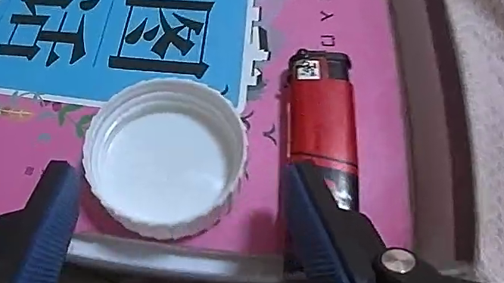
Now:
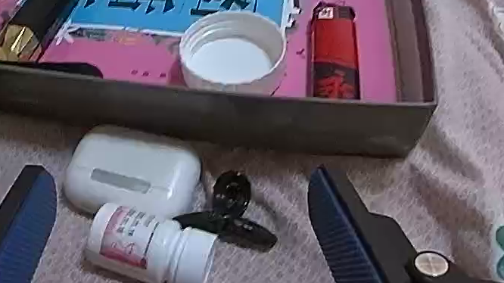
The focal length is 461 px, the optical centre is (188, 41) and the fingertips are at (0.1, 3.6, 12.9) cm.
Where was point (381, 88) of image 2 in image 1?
[388, 195]
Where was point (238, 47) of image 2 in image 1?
[178, 136]
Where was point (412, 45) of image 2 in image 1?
[434, 120]
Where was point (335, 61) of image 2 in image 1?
[324, 161]
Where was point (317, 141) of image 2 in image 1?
out of view
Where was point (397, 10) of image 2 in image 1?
[409, 55]
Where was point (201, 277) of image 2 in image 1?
out of view
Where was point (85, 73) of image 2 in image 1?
out of view
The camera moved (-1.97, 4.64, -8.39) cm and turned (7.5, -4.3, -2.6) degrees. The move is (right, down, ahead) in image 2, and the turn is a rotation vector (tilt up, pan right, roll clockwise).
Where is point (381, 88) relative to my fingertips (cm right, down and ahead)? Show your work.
Same point in image 1: (388, 195)
Lens distortion: significant, but it mostly cancels in the depth
Corrected for the turn = (388, 195) rotated by (-7.5, 4.3, 2.6) degrees = (434, 284)
Disparity in y = 284 − 88 = 196 px
Pixels from centre = 284 − 41 = 243 px
Depth = (focal length × move down − pixels from centre × move ahead) / disparity = (461 × 4.64 − 243 × (-8.39)) / 196 = (2139.04 − (-2038.77)) / 196 = 4177.81 / 196 = 21.3 cm
Right of the camera ≈ 9.5 cm
Down from the camera ≈ 2.3 cm
From the fingertips = (right, down, depth) − fingertips = (9.5, 2.3, 21.3) − (0.1, 3.6, 12.9) = (9.4, -1.3, 8.4) cm
Between the fingers? no
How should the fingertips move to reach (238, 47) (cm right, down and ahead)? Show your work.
Same point in image 1: (178, 136)
Lens distortion: small
Corrected for the turn = (178, 136) rotated by (-7.5, 4.3, 2.6) degrees = (207, 201)
Disparity in y = 201 − 47 = 154 px
Pixels from centre = 201 − 41 = 160 px
Depth = (focal length × move down − pixels from centre × move ahead) / disparity = (461 × 4.64 − 160 × (-8.39)) / 154 = (2139.04 − (-1342.4)) / 154 = 3481.44 / 154 = 22.6 cm
Right of the camera = (x − centre x) × depth / focal length = (238 − 188) × 22.6 / 461 = 2.5 cm
Down from the camera = (y − centre y) × depth / focal length = (47 − 41) × 22.6 / 461 = 0.3 cm
From the fingertips = (right, down, depth) − fingertips = (2.5, 0.3, 22.6) − (0.1, 3.6, 12.9) = (2.4, -3.3, 9.7) cm
Between the fingers? no
